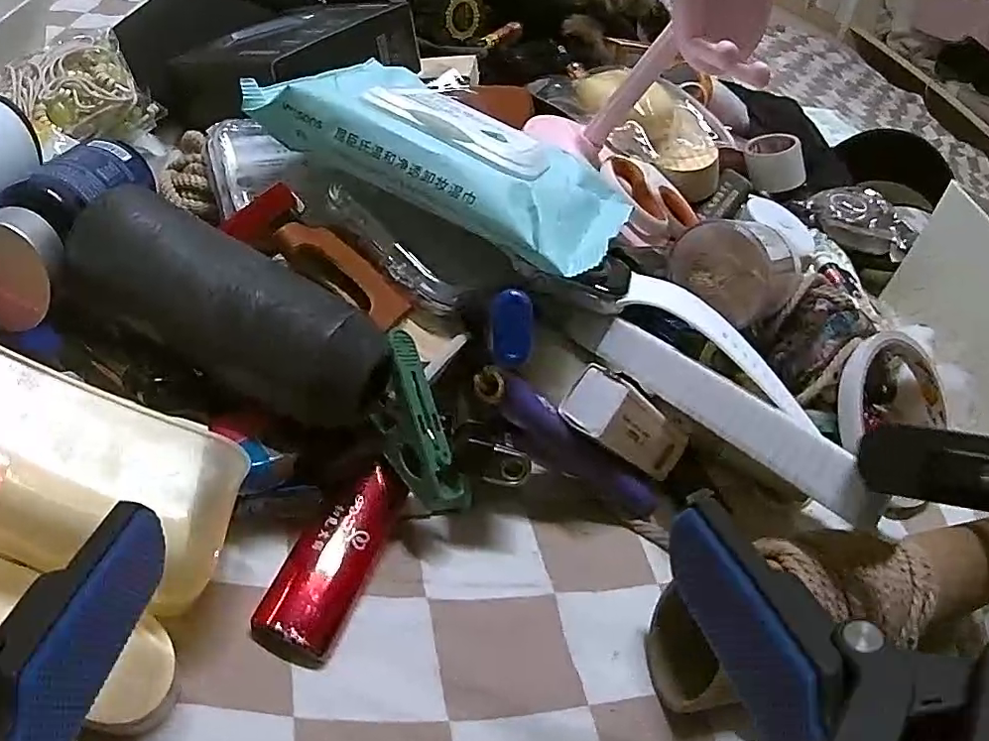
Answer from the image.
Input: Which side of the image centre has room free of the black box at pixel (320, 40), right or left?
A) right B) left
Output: A
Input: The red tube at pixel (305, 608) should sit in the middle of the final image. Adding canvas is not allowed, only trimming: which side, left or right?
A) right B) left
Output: A
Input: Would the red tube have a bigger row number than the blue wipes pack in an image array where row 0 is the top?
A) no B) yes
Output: B
